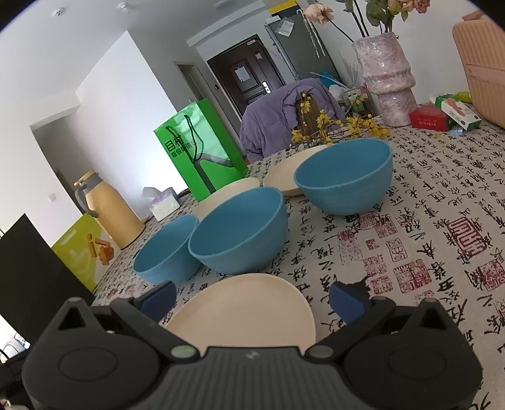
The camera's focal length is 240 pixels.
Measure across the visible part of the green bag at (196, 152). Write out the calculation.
Real span ≈ 19.4 cm
Opposite edges: (175, 166), (228, 133)
Apparent span = √((228 - 175)² + (166 - 133)²) = 62 px
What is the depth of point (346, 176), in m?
0.371
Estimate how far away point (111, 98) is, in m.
2.570
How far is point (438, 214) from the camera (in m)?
0.232
